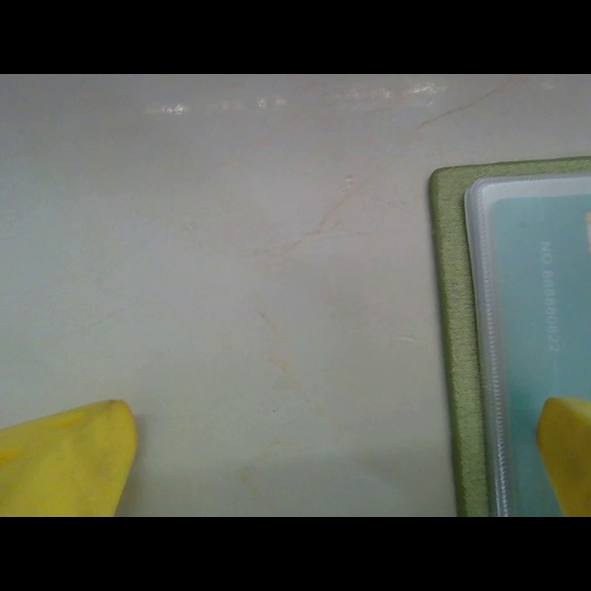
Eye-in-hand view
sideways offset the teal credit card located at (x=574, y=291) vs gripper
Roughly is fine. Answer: 6 centimetres right, roughly.
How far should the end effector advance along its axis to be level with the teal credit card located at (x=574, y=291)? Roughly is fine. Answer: Approx. 2 centimetres.
